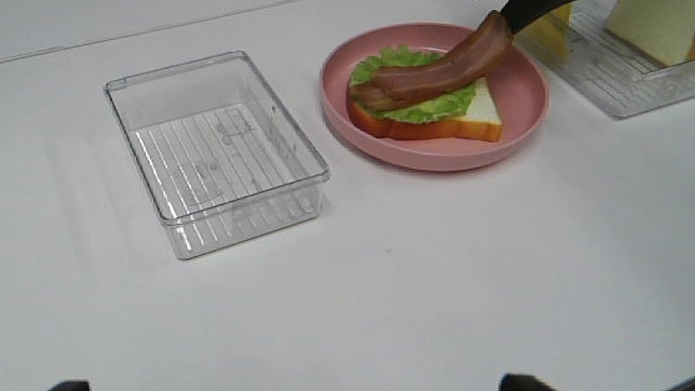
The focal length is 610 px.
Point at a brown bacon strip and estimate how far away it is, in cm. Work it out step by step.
Location: (397, 86)
Opposite edges: (365, 106), (511, 31)
Size in pixels = sqrt((511 - 365)^2 + (106 - 31)^2) = 164 px
Physical size: about 14.9 cm
Distance = focal length * physical size / size in pixels = 610 * 14.9 / 164 = 55.4 cm
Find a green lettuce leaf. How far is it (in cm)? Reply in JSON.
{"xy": [449, 105], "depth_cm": 55.5}
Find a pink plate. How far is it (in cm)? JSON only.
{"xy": [518, 86], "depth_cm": 58.9}
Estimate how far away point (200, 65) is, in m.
0.564
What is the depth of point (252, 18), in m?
0.710
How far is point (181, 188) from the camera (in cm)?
52.5
